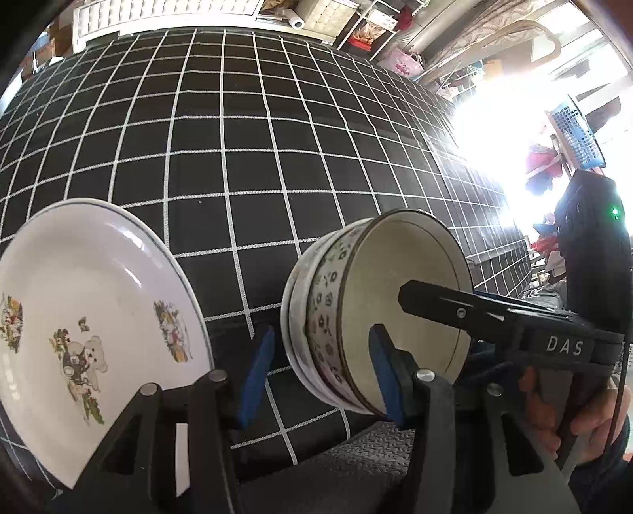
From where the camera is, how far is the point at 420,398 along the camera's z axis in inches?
2.57

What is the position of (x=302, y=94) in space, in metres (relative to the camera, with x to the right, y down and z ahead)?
(-0.021, -0.206, 0.241)

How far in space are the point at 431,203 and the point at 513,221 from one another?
428mm

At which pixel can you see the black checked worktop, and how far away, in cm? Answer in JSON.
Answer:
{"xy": [277, 158], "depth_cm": 19.7}

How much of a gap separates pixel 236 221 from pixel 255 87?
176mm

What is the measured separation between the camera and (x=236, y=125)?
188mm

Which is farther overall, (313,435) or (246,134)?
(246,134)

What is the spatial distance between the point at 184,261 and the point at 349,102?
0.289 m

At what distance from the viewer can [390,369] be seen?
80 millimetres

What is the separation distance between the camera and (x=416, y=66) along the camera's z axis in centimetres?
122.8

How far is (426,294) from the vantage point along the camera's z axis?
122 mm

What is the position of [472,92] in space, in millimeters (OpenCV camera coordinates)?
(1646, -1863, 1724)

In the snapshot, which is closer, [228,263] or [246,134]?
[228,263]

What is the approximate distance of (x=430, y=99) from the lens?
0.455 meters

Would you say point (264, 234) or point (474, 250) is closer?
point (264, 234)

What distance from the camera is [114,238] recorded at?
0.101 metres

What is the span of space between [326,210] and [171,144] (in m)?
0.148

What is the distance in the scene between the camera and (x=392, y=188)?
257 millimetres
